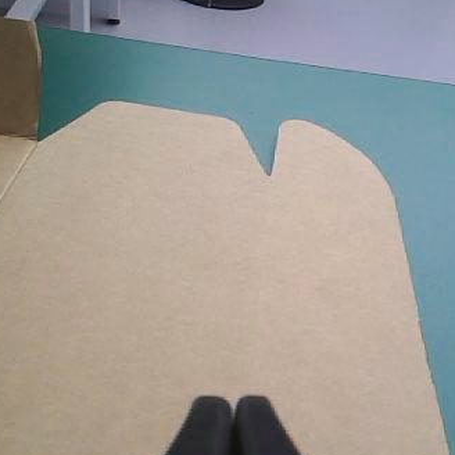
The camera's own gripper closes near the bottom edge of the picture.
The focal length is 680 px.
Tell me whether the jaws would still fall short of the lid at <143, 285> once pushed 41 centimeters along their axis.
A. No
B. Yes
A. No
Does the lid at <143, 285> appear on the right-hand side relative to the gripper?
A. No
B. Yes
A. No
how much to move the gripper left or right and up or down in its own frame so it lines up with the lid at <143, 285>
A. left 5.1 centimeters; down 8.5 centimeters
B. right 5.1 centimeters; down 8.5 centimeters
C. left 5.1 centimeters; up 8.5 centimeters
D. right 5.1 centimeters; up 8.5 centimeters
A. left 5.1 centimeters; down 8.5 centimeters
